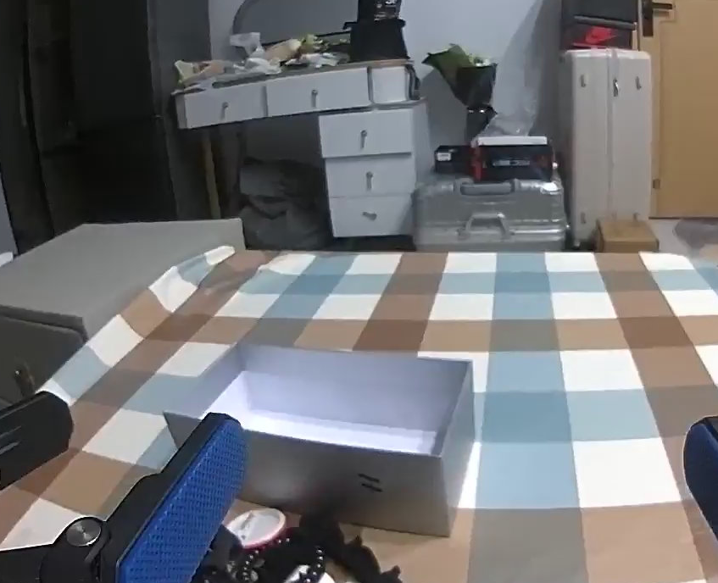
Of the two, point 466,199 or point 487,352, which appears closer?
point 487,352

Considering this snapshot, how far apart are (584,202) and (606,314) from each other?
128.3cm

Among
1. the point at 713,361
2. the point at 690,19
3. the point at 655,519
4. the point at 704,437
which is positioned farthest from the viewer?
the point at 690,19

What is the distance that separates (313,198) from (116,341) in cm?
164.2

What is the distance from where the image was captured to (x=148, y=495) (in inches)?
3.28

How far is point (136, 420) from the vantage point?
419mm

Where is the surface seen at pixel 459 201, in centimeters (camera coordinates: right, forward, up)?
(30.0, 154.9, 27.4)

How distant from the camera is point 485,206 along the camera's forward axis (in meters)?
1.526

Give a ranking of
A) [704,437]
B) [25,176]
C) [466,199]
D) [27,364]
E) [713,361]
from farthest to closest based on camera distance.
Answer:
[25,176] → [466,199] → [27,364] → [713,361] → [704,437]

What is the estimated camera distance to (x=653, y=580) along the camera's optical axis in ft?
0.690

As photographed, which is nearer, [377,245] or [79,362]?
[79,362]

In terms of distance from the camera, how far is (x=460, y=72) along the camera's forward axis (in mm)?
1801

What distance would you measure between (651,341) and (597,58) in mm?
1363

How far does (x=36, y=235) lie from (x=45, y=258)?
2.145m

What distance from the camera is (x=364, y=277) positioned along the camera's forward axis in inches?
25.85

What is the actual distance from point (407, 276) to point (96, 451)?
1.345 ft

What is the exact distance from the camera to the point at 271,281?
0.681 metres

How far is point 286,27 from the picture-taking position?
2.066m

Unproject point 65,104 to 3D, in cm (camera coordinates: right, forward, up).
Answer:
(-147.1, 214.0, 85.4)

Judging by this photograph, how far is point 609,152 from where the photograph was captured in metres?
1.534

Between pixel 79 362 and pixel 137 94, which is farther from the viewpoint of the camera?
pixel 137 94

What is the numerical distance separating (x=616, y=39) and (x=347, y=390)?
169.3cm

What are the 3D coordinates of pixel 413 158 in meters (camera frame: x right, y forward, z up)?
(0.182, 1.785, 0.463)
